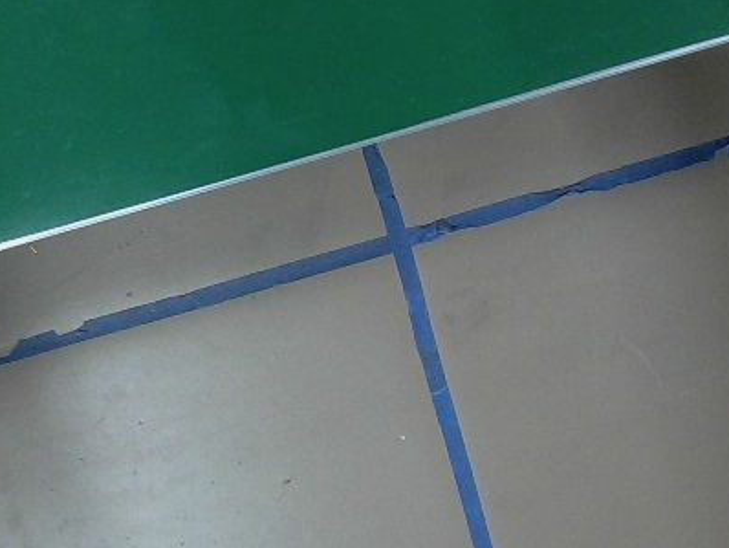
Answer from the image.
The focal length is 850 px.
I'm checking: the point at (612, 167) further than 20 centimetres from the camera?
yep

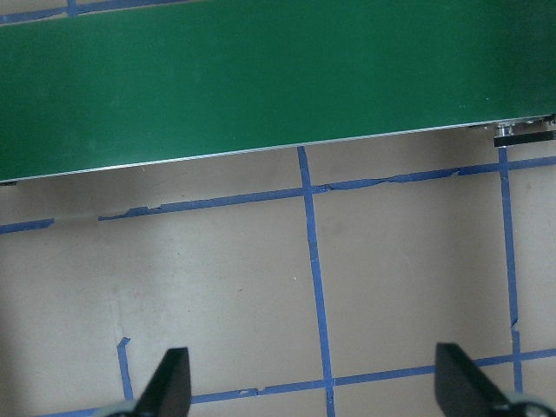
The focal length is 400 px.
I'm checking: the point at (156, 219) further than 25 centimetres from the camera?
yep

